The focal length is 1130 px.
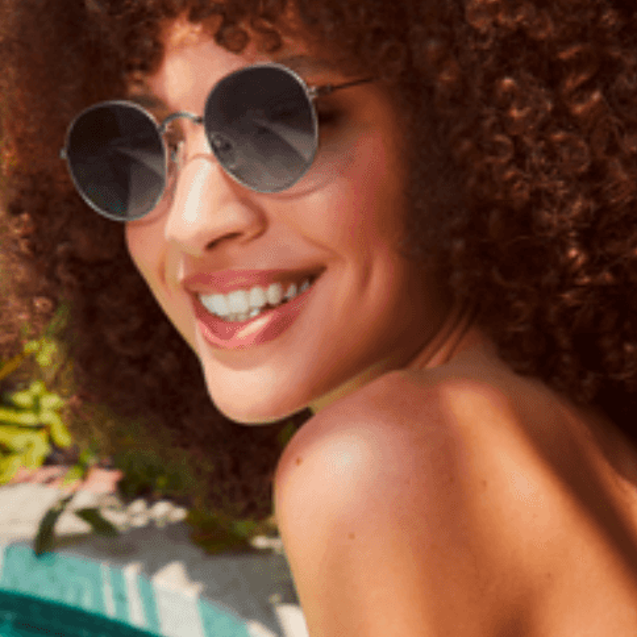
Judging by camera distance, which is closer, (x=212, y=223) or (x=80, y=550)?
(x=212, y=223)

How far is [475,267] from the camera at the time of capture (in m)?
1.42

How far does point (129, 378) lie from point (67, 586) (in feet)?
9.14

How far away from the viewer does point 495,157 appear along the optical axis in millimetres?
1365

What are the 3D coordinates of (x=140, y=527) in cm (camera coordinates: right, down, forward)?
(-76, 89, 487)

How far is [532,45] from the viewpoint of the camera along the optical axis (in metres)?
1.39

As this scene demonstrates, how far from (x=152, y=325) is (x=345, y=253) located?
2.43ft

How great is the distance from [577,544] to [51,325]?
1.24m

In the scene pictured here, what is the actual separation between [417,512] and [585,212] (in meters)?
0.50

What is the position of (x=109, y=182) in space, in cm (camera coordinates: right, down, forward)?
(-28, -18, 152)

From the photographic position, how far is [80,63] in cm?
162

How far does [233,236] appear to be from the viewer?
4.54 feet

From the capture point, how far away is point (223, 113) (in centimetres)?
133

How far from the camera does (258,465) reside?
2.14m

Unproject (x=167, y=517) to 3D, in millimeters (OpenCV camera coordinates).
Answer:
(-650, 862, 4954)

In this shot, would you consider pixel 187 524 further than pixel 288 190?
Yes

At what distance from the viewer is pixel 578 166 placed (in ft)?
4.47

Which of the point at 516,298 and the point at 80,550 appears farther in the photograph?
the point at 80,550

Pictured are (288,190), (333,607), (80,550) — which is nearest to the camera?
(333,607)

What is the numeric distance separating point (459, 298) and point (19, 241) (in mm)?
898

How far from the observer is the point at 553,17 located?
1363mm

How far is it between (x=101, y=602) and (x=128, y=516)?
1.90 ft

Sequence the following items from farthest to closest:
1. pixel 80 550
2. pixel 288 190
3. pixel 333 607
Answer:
pixel 80 550 > pixel 288 190 > pixel 333 607
